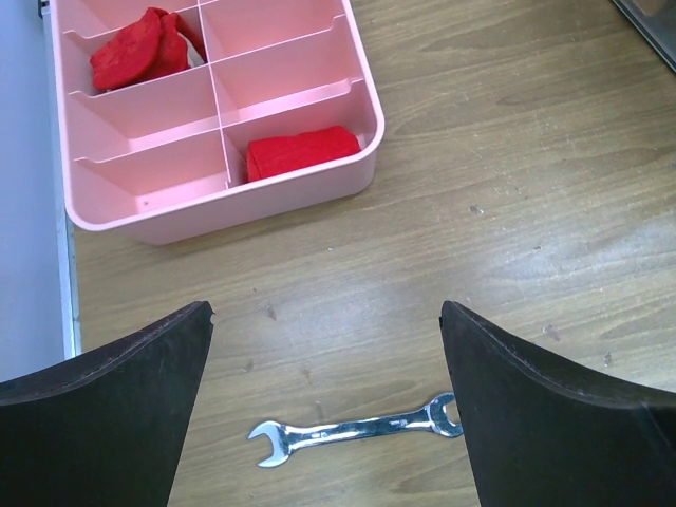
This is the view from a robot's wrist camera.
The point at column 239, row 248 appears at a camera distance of 0.36 m.
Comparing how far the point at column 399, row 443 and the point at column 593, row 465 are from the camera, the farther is the point at column 399, row 443.
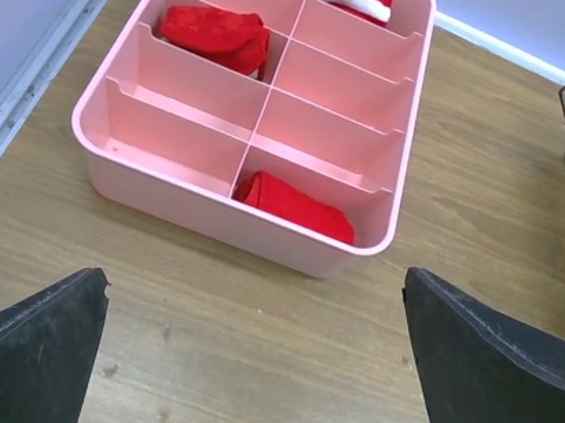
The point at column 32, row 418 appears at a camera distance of 0.10 m.
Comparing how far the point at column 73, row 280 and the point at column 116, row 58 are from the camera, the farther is the point at column 116, row 58.
